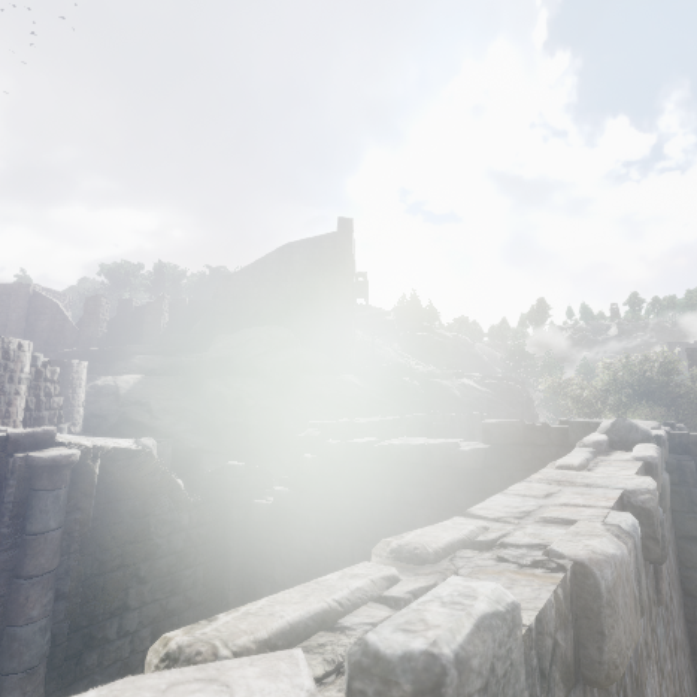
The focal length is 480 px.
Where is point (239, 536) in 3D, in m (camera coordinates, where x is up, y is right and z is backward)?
(-4.49, -2.56, -12.28)

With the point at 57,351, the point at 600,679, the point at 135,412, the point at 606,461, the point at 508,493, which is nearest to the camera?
the point at 600,679

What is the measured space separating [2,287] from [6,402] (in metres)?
29.9

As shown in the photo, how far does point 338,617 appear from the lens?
4.23ft

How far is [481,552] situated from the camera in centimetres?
176

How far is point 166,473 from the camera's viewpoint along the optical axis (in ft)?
36.9

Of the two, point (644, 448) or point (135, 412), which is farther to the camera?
point (135, 412)

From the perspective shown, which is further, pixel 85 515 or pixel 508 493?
pixel 85 515

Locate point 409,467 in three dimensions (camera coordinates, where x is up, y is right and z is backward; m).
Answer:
(-2.34, 1.26, -9.67)

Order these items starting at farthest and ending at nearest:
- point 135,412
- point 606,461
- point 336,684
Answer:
point 135,412 → point 606,461 → point 336,684

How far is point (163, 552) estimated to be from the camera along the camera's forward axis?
11.1m

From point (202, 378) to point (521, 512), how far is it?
3078 centimetres

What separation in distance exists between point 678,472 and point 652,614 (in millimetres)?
3822

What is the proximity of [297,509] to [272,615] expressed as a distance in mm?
10661

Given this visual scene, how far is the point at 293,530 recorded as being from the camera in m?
11.4

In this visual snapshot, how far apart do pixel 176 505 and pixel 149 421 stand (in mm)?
18095

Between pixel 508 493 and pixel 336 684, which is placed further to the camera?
pixel 508 493

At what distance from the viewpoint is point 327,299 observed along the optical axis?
38.8 metres

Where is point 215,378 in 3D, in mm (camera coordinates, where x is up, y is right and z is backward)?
(-1746, -8147, -31036)

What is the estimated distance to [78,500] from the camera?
30.9 ft

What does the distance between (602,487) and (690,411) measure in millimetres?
29258

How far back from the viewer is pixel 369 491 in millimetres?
10218

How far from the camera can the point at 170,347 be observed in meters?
37.9
